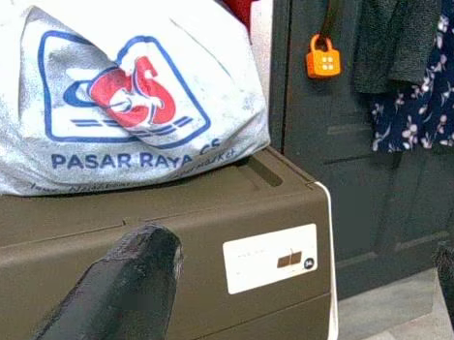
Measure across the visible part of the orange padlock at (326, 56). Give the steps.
True size: about 6.6 cm
Endpoints: (306, 56), (339, 56)
Size in the image = 339 - 306 = 33 px
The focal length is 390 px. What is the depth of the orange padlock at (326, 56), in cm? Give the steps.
Depth = focal length * true size / size in the image = 390 * 6.6 / 33 = 78.0 cm
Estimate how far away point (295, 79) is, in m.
0.79
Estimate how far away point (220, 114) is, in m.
0.41
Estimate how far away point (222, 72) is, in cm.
40.9
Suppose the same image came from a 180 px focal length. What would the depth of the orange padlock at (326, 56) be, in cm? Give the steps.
Depth = focal length * true size / size in the image = 180 * 6.6 / 33 = 36.0 cm
